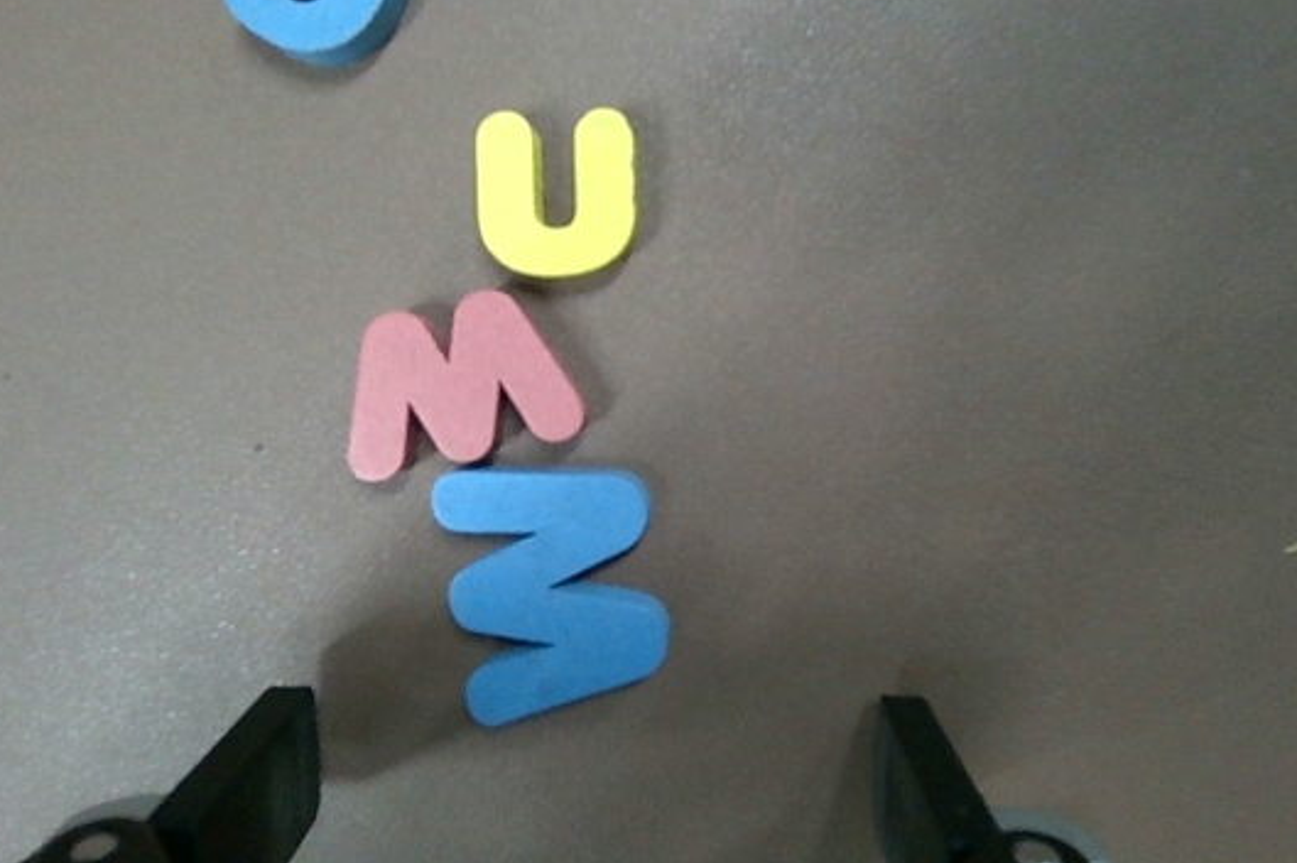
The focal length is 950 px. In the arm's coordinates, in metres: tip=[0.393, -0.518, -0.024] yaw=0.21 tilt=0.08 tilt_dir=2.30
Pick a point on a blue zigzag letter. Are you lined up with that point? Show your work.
Blue zigzag letter: pixel (597, 636)
Where the gripper would land: (597, 742)
Gap right in the picture ≈ 0.003 m
Gap up in the picture ≈ 0.025 m
Picture right, in the arm's axes = (cos(yaw), sin(yaw)) = (cos(0.21), sin(0.21)) = (0.978, 0.208)
Picture up, in the arm's axes = (-sin(yaw), cos(yaw)) = (-0.208, 0.978)
Move = gap right * picture right + gap up * picture up = 0.003 * (0.978, 0.208) + 0.025 * (-0.208, 0.978) = (-0.002, 0.025) m
New position = tip + move = (0.393, -0.518) + (-0.002, 0.025) = (0.391, -0.493) m
Distance to move = sqrt((-0.002)^2 + 0.025^2) = 0.025 m
Lined up (within 0.02 m)? 0.025 >= 0.02, so no
